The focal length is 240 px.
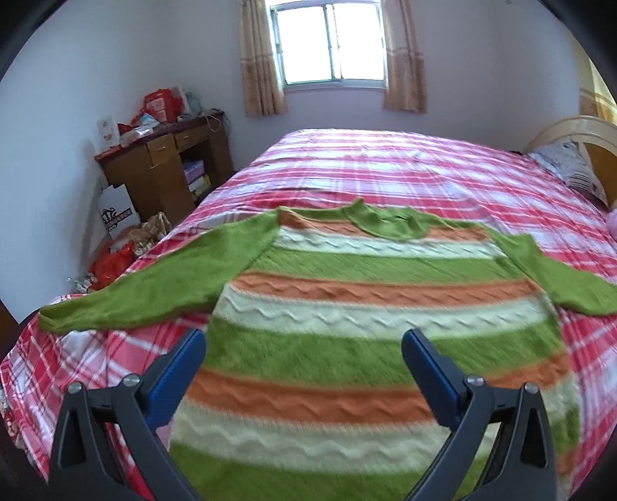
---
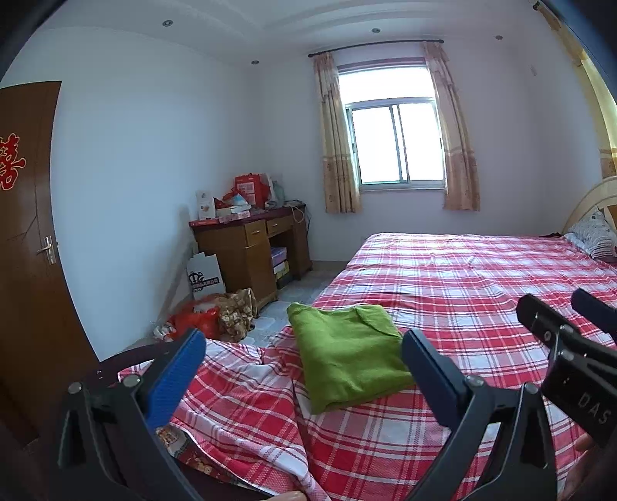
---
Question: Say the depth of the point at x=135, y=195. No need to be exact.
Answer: Roughly 1.34 m

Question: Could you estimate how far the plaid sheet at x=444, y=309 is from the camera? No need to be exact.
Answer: Roughly 0.56 m

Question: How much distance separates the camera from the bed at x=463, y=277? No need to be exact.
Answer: Roughly 0.71 m

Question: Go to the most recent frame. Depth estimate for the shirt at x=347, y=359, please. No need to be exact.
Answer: Roughly 0.38 m

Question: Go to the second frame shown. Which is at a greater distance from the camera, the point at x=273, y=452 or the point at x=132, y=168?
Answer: The point at x=132, y=168

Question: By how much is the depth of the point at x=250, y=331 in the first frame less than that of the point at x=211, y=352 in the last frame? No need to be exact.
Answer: 0.27 m

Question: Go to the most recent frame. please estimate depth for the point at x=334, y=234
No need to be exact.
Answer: Roughly 2.57 m

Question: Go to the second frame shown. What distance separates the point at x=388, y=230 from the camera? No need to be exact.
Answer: Roughly 2.31 m

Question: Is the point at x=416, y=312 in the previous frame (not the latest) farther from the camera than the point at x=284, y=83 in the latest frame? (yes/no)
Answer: No

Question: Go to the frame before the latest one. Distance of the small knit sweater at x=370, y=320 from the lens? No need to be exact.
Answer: Roughly 0.21 m

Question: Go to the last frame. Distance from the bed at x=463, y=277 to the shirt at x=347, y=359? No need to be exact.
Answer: Roughly 0.62 m

